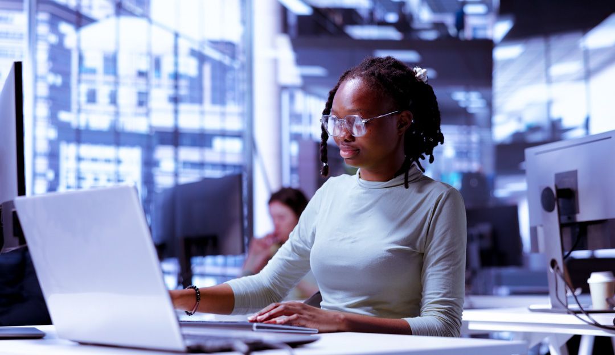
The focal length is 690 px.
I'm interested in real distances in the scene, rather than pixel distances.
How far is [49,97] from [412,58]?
12.6 feet

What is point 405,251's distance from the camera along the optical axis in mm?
1519

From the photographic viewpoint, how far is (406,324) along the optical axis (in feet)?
4.38

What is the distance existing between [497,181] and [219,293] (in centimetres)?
566

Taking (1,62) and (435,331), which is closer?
(435,331)

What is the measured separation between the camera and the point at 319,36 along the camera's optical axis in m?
6.60

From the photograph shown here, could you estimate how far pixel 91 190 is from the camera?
919 millimetres

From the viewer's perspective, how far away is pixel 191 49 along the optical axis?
524 centimetres

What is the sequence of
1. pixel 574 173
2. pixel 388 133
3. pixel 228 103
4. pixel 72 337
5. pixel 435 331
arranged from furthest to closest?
pixel 228 103 → pixel 574 173 → pixel 388 133 → pixel 435 331 → pixel 72 337

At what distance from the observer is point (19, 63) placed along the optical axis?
1470mm

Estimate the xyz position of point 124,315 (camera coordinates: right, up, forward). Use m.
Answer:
(-0.25, -0.19, 0.95)

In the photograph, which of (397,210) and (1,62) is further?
(1,62)

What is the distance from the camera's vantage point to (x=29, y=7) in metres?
3.90

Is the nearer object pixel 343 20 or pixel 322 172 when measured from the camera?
pixel 322 172

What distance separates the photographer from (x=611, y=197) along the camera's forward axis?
82.1 inches

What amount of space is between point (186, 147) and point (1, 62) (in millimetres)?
1747

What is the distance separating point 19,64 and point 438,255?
98 centimetres

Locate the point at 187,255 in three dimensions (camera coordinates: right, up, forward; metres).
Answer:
(-0.60, -0.39, 3.49)

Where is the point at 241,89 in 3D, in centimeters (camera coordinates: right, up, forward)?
(-57, 77, 600)

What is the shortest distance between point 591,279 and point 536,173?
39 centimetres

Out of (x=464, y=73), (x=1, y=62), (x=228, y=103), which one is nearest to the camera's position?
(x=1, y=62)

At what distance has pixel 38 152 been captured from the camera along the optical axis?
3904mm

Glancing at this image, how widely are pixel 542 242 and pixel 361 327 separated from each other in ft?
4.31
